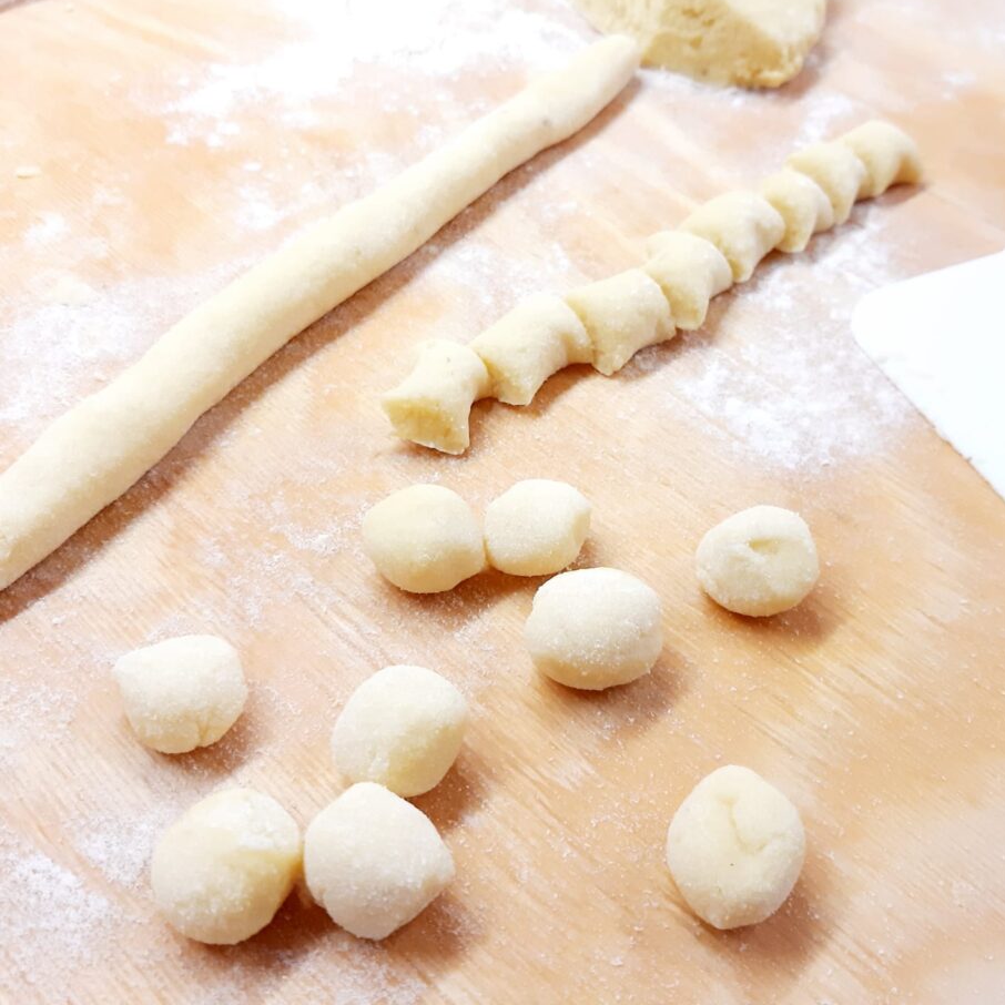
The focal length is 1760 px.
[request] Given the long dough rope located at <650, 285> and the potato dough located at <226, 866>, return the one closer to the camera. Reply in plain English.
[reply] The potato dough is in front.
[request] How wide should I open the fingers to get around the potato dough located at <226, 866>? Reply in plain English.
[reply] The potato dough located at <226, 866>: about 0.027m.
[request] Width of the dough piece located at <736, 849> please. Reply in plain English.
[reply] Something like 0.023m.
[request] Please estimate how far the potato dough located at <226, 866> lies from the long dough rope located at <650, 285>. Reply in plain English.
[reply] Around 0.172m, point to point.
[request] Find the distance between the dough piece located at <736, 849> and the camera. Reply in plain English.
[reply] Its depth is about 0.301m.
